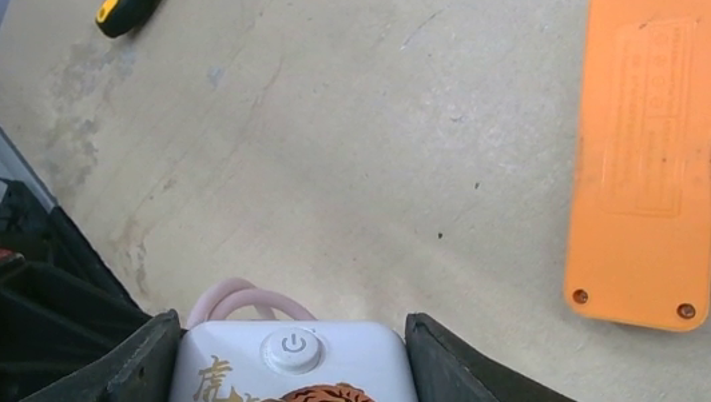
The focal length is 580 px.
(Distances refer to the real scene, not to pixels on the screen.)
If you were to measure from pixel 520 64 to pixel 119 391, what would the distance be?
25.9cm

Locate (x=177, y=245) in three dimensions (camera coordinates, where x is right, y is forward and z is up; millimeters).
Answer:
(-130, 412, -32)

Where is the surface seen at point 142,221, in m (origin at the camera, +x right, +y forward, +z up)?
(-0.164, 0.433, -0.015)

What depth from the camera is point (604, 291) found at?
0.775 ft

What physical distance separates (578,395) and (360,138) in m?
0.17

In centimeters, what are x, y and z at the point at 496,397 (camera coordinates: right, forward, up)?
(2.0, 8.5, -2.8)

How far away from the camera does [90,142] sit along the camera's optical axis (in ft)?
1.57

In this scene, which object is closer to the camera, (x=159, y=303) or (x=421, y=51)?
(x=421, y=51)

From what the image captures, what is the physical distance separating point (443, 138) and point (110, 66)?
311 millimetres

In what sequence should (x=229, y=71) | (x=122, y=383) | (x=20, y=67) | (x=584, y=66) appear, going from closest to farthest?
(x=122, y=383)
(x=584, y=66)
(x=229, y=71)
(x=20, y=67)

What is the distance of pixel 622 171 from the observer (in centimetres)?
23.7

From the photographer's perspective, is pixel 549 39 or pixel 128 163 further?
pixel 128 163

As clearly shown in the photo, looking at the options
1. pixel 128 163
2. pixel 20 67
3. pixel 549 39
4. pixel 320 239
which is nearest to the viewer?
pixel 549 39

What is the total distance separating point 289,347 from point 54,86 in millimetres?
501

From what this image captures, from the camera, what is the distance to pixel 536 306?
0.28 m

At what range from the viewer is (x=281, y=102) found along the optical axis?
0.37m

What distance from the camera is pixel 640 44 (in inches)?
9.38

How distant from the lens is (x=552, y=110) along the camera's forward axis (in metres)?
0.28

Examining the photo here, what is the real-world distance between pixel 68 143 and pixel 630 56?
0.45 metres

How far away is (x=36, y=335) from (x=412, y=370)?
4.41 inches

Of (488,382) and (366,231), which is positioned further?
(366,231)

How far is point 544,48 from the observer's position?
0.29 metres

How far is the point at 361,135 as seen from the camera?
0.34 metres
